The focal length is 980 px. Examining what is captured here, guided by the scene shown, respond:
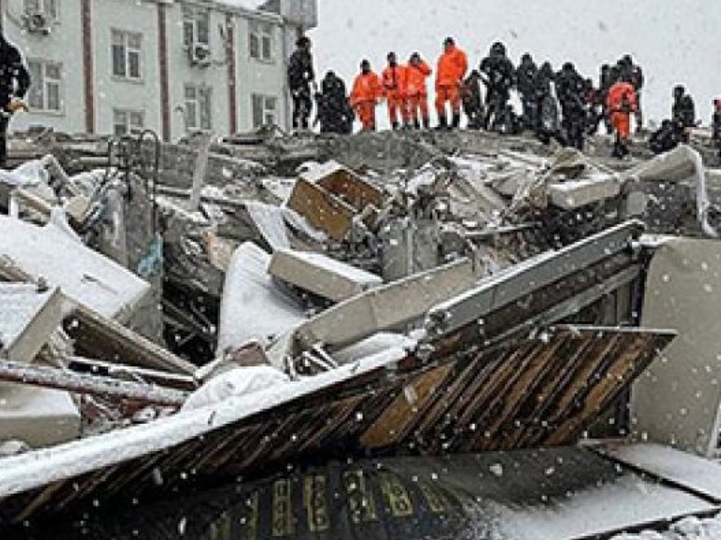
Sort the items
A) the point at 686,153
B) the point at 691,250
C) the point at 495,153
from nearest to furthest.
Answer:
the point at 691,250
the point at 686,153
the point at 495,153

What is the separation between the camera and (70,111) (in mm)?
26599

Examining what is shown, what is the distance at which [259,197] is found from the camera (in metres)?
10.3

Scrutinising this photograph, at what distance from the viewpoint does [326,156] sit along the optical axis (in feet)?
51.5

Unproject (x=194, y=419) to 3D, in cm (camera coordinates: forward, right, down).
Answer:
(299, -52, 46)

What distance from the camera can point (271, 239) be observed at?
767cm

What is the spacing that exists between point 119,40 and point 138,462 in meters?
26.7

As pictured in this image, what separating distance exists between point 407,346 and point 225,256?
361 centimetres

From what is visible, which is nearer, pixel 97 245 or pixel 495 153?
pixel 97 245

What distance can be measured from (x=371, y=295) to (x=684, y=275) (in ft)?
5.71

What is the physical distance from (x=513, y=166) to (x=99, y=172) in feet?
17.5

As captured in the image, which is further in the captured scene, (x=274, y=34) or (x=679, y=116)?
(x=274, y=34)

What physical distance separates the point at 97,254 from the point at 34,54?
859 inches

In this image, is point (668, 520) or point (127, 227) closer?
point (668, 520)

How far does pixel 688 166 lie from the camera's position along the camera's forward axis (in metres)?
9.06

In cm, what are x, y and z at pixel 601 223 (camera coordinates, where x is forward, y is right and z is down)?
(884, 210, -40)

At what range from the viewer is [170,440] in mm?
2886

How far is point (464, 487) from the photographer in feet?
13.8

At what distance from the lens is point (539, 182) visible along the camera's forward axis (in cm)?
930

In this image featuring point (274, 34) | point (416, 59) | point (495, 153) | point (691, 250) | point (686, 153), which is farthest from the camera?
point (274, 34)

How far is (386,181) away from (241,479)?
8393mm

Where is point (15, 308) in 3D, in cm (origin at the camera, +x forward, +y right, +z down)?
(433, -157, 17)

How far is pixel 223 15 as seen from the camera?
30.2m
